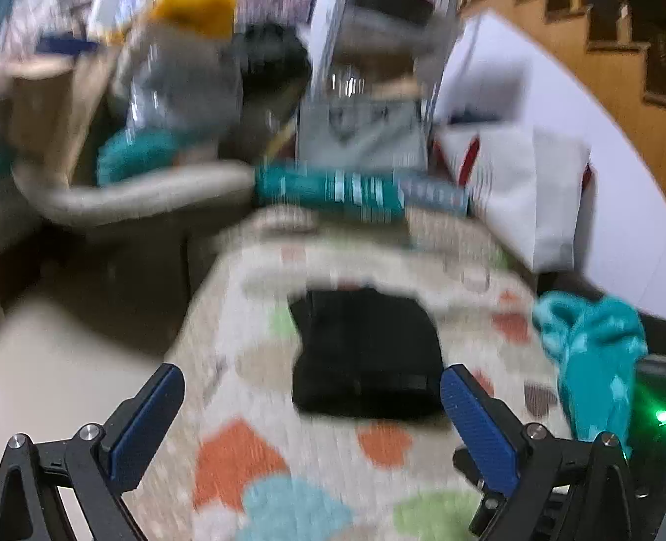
more distant of the point at 467,405 / the point at 543,282: The point at 543,282
camera range to the point at 327,487: 21.5cm
spatial distance the point at 327,487 to the point at 439,416: 16.2cm
more distant of the point at 439,416 / the point at 338,256: The point at 338,256
